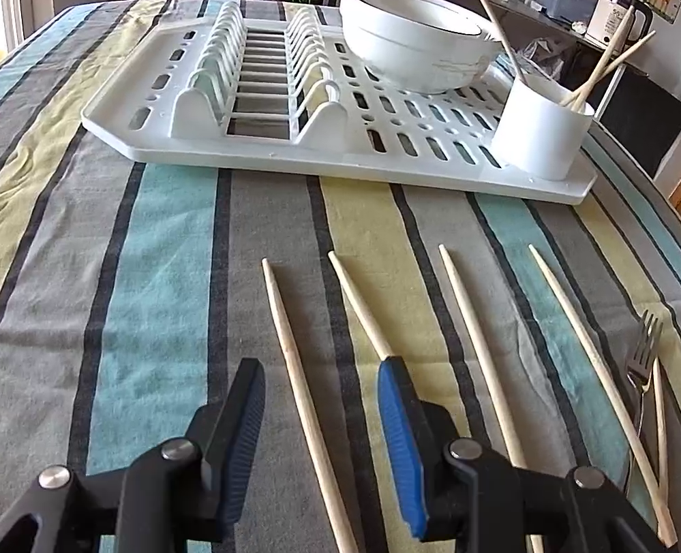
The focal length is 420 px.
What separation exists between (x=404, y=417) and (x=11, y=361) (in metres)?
0.152

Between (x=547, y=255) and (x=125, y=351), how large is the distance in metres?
0.241

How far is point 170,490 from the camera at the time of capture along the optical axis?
6.5 centimetres

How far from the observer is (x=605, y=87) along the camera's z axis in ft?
4.041

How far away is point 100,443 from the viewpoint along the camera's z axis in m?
0.122

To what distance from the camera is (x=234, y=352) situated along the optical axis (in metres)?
0.159

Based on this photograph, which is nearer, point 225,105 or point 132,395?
point 132,395

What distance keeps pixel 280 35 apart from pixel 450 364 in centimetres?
37.8

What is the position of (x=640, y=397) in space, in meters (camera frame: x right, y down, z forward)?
(0.171, 0.070, 0.186)

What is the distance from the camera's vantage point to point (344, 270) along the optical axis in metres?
0.197

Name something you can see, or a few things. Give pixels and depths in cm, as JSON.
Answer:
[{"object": "loose chopstick", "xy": [319, 447], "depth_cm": 13.9}]

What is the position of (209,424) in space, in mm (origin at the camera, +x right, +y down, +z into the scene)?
(-30, 35, 90)

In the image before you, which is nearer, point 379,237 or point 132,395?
point 132,395

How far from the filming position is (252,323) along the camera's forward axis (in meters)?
0.170

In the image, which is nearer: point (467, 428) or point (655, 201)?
point (467, 428)

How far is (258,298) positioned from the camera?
7.02 inches

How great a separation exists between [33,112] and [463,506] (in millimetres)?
349

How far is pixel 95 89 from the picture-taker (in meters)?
0.270
